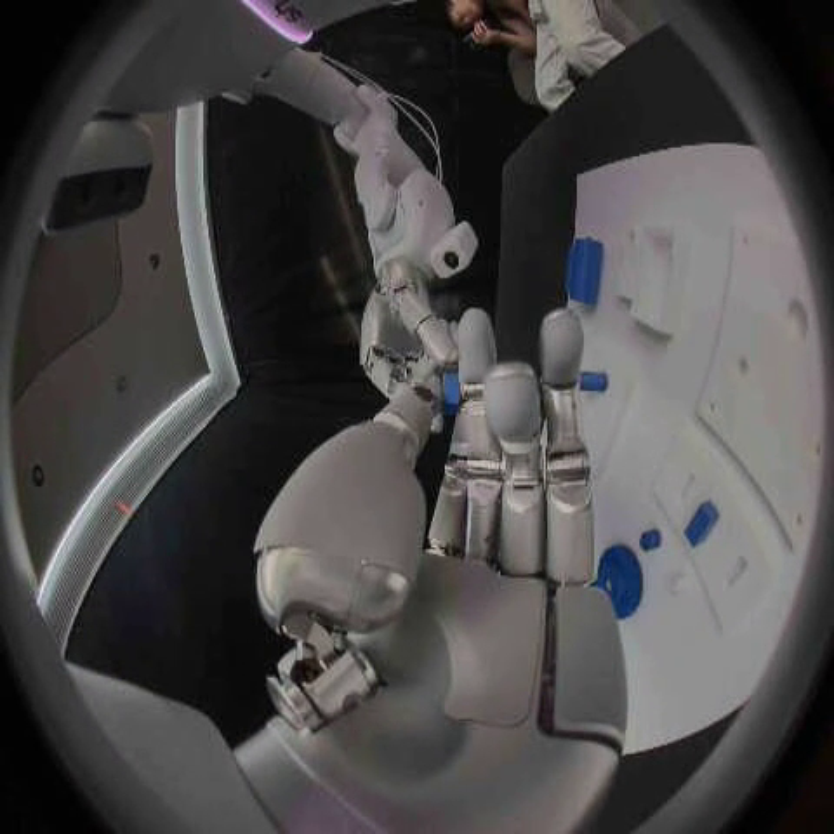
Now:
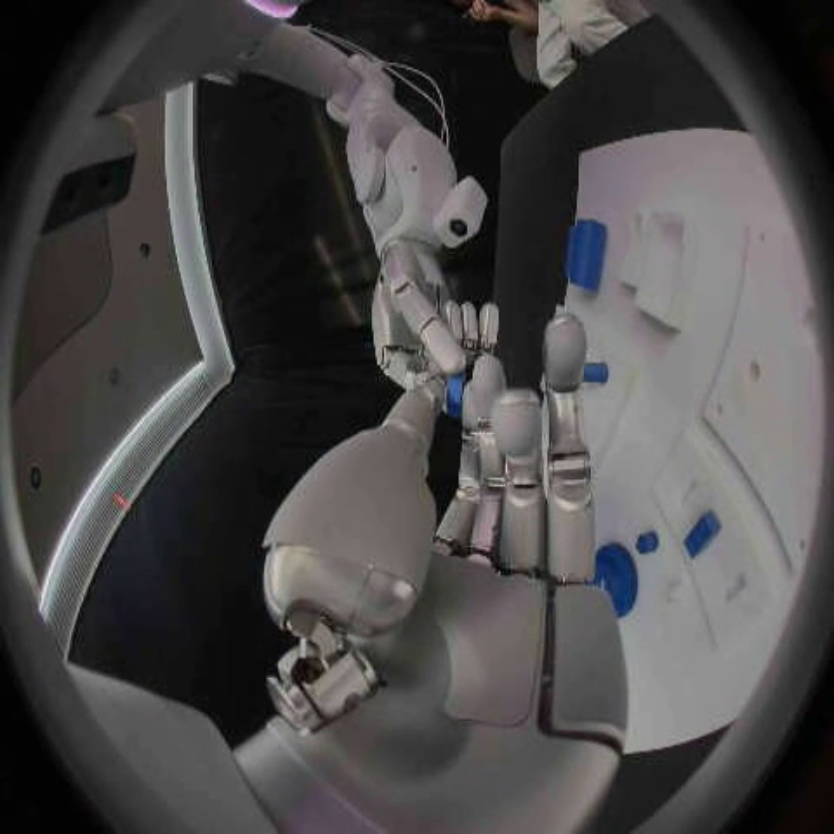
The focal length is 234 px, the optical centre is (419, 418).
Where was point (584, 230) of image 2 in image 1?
[582, 248]
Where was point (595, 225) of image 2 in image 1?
[592, 243]
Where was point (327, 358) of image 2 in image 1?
[331, 376]
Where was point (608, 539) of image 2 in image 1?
[612, 541]
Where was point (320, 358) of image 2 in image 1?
[325, 376]
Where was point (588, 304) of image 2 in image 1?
[587, 319]
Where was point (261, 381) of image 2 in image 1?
[265, 397]
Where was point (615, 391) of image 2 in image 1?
[615, 399]
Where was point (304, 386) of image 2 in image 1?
[309, 403]
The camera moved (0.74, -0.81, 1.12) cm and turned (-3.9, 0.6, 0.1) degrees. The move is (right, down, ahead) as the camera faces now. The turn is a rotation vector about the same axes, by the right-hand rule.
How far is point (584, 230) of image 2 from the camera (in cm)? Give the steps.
In image 1: (582, 248)
Lens distortion: too large to triangulate
Estimated depth ≈ 17.0 cm
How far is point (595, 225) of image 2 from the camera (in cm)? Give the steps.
In image 1: (592, 243)
Lens distortion: too large to triangulate
Estimated depth ≈ 16.3 cm
